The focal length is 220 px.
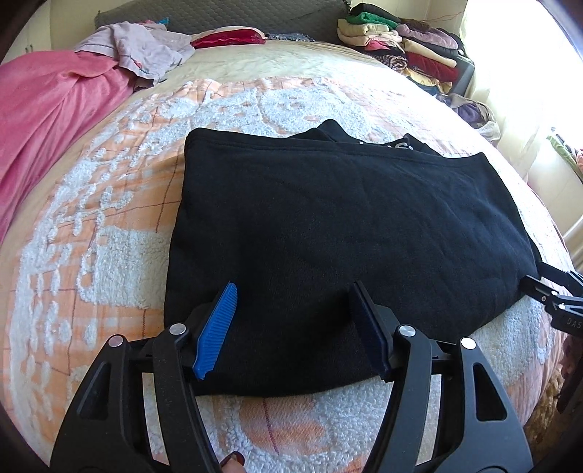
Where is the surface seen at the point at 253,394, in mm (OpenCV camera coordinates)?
(-20, 87, 96)

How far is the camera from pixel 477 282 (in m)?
0.132

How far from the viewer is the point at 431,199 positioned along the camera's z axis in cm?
18.4

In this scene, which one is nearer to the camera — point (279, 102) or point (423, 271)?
point (423, 271)

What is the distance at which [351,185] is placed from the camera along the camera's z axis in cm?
17.7

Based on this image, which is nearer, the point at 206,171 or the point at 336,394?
the point at 336,394

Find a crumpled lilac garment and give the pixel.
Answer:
(138, 47)

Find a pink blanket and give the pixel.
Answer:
(47,108)

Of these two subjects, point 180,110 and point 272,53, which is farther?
point 272,53

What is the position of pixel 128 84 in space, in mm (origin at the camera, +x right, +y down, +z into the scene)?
(-447, -406, 391)

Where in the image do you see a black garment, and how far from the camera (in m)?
[346, 218], 0.155 m

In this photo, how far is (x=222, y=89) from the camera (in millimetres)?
375

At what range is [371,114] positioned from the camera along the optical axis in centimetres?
35.0

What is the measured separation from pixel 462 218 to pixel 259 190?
0.194m

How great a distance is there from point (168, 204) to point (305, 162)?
0.128 meters

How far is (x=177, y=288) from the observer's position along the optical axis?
0.117m

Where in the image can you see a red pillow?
[229, 36]

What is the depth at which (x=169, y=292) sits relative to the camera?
0.116m

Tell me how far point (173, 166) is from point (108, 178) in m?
0.101

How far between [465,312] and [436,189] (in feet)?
0.436

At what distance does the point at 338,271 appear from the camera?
13.1 cm
